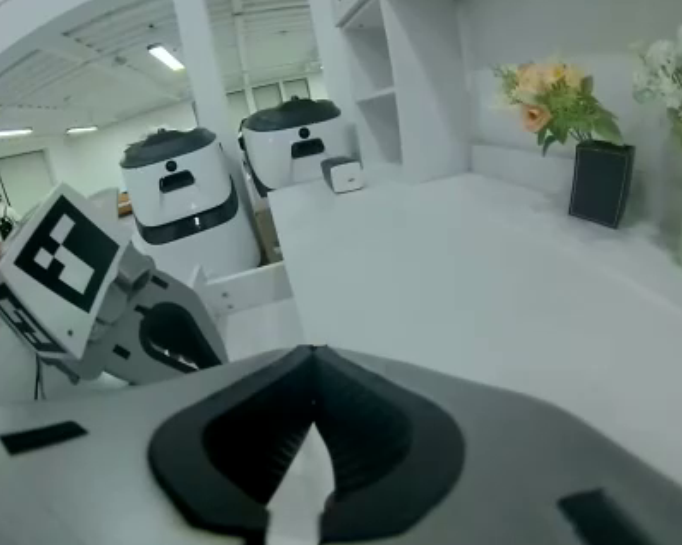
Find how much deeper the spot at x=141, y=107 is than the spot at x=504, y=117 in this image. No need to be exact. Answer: 2.4 m
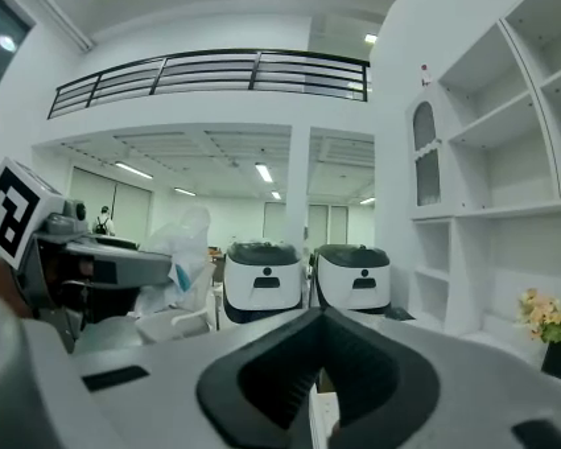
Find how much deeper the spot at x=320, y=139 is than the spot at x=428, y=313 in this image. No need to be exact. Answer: 1.9 m
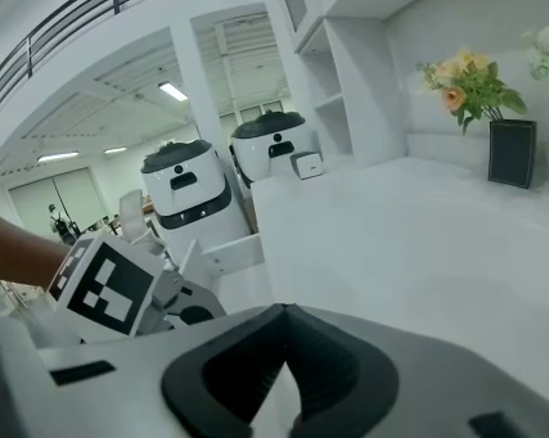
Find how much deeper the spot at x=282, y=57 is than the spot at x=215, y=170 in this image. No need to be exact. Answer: 0.2 m
